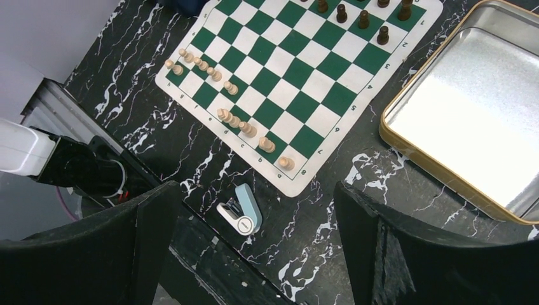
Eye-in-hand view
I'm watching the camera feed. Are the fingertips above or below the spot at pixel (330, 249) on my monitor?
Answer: The fingertips appear above the spot at pixel (330, 249) in the photo.
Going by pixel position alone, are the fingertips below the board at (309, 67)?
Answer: Yes.
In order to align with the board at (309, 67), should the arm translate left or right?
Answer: It's right for the board at (309, 67).
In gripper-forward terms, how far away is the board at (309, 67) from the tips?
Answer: Approximately 0.277 metres.
